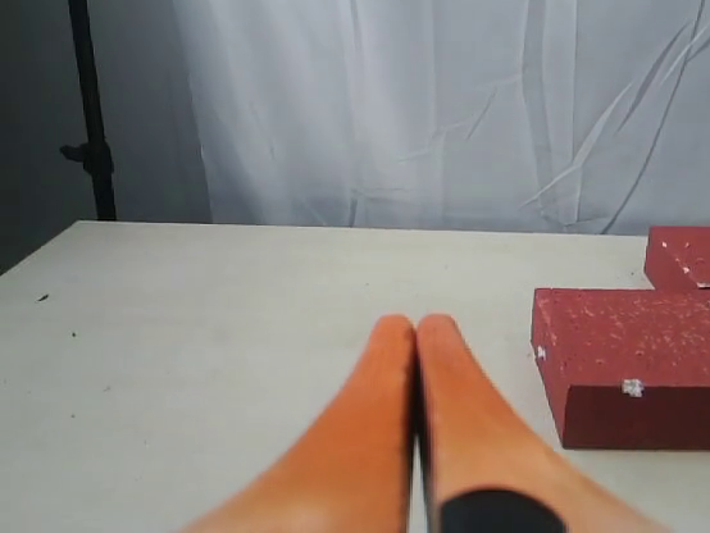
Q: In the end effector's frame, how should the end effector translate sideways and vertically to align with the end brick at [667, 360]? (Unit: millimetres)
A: Shift 164 millimetres to the right and 169 millimetres down.
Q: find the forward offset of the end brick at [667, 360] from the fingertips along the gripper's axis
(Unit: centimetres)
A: About 24.4 centimetres along the axis.
